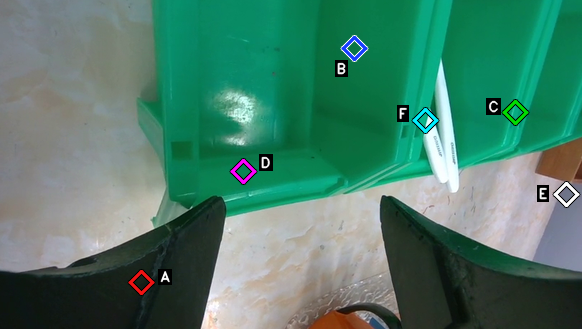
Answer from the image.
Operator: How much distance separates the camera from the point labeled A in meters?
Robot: 0.074 metres.
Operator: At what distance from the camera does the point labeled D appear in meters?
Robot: 0.182 metres.
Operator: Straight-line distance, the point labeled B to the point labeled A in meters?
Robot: 0.155 metres.
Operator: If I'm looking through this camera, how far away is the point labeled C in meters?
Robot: 0.218 metres.
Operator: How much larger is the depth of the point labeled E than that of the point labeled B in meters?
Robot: 0.483 metres.
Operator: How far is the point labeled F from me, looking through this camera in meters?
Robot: 0.161 metres.
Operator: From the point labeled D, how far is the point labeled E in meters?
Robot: 0.796 metres.
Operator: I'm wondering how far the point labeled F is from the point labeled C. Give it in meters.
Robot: 0.110 metres.
